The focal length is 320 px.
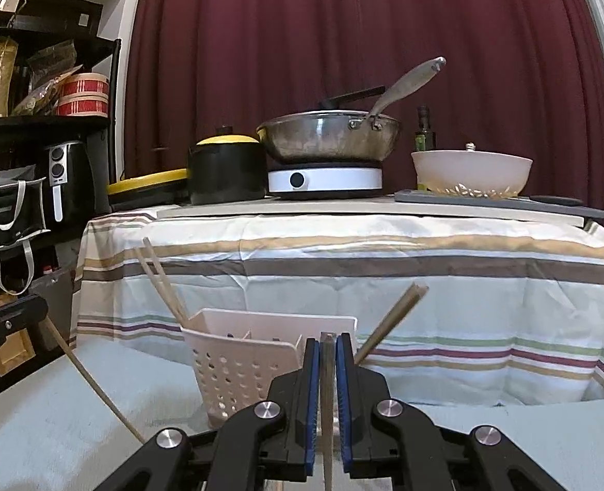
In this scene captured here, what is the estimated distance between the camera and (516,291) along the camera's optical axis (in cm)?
37.4

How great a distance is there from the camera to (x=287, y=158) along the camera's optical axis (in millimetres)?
627

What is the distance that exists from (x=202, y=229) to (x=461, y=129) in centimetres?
77.9

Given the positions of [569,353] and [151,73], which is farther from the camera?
[151,73]

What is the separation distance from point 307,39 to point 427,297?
0.950 m

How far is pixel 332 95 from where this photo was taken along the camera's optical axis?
97.9 centimetres

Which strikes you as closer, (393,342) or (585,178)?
(393,342)

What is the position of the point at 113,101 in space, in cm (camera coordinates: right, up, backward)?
(-74.8, 57.5, -98.8)

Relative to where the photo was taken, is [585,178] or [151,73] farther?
[151,73]

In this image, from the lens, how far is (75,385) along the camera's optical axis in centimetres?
41.2

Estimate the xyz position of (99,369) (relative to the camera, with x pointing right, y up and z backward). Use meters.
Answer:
(-0.387, -0.221, -0.471)

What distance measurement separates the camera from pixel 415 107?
0.851 meters

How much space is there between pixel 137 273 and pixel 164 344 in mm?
173

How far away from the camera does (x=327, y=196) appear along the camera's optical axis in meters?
0.618

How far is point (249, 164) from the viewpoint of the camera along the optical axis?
761mm

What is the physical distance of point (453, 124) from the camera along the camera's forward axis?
0.829m

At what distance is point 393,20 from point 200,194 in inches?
31.80
